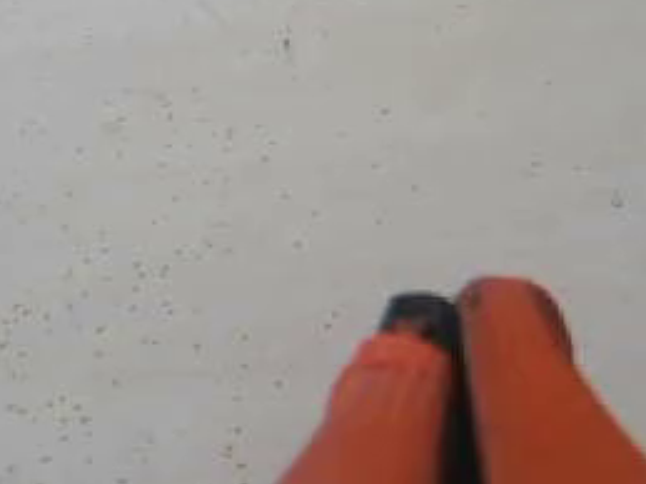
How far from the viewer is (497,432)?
92 millimetres

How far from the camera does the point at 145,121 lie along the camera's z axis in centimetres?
51.1

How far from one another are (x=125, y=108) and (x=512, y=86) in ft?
0.53

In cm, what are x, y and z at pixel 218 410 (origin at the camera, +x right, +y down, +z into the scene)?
(-3.0, 4.9, 38.1)

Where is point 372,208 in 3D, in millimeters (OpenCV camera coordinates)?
(18, -12, 439)

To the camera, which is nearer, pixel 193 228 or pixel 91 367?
pixel 91 367

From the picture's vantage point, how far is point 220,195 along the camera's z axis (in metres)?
0.46

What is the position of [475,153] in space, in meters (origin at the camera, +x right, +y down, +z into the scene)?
(0.056, -0.032, 0.451)

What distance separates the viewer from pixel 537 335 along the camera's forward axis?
0.341 feet

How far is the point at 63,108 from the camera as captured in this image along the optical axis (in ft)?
1.74

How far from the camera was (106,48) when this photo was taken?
564mm

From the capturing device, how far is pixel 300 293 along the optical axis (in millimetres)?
413

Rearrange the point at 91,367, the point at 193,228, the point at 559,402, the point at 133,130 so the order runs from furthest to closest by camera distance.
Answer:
the point at 133,130 → the point at 193,228 → the point at 91,367 → the point at 559,402

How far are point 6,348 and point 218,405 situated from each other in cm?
8.2

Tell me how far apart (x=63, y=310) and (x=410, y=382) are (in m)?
0.34

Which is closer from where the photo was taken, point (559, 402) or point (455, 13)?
point (559, 402)

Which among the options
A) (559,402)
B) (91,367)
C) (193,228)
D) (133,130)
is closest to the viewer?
(559,402)

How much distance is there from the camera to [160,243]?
17.63 inches

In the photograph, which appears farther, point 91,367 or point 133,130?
point 133,130

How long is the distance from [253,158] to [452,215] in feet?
0.30

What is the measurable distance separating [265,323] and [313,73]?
148 mm

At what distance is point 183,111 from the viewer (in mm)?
511

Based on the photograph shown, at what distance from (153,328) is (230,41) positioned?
179 mm
